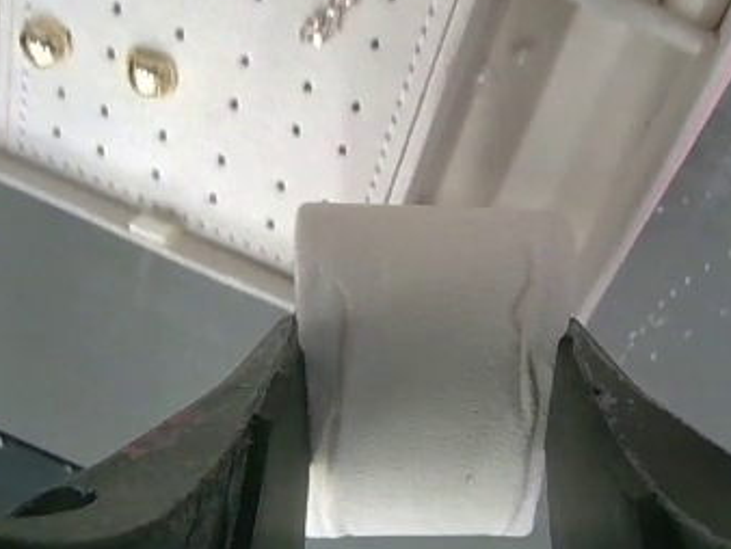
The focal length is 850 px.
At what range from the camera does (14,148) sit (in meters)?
0.234

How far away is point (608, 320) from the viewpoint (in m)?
0.295

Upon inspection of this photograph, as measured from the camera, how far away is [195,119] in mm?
212

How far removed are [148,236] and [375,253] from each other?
0.363ft

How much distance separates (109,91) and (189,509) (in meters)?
0.165

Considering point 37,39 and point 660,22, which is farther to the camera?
point 37,39

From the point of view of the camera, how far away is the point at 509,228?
13.4cm

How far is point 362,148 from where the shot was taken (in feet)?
0.661

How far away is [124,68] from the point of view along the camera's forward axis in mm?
210

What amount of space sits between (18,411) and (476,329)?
36.7 centimetres

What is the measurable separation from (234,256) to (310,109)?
5.0 cm

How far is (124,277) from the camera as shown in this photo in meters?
0.363

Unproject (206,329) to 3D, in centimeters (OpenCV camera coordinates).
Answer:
(-6.5, 2.2, 36.3)

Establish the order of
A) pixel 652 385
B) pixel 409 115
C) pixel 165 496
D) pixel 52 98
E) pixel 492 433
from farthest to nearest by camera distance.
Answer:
pixel 652 385
pixel 52 98
pixel 409 115
pixel 492 433
pixel 165 496

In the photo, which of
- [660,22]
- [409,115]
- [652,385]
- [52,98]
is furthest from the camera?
[652,385]

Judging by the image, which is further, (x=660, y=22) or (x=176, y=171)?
(x=176, y=171)

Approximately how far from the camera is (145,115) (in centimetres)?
21.6

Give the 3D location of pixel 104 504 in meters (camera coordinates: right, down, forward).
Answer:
(-0.021, 0.019, 0.073)

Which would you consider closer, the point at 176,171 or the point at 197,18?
the point at 197,18

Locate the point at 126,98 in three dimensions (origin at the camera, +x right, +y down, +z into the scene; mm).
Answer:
(-59, -44, 215)

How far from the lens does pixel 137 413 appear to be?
41.0 cm
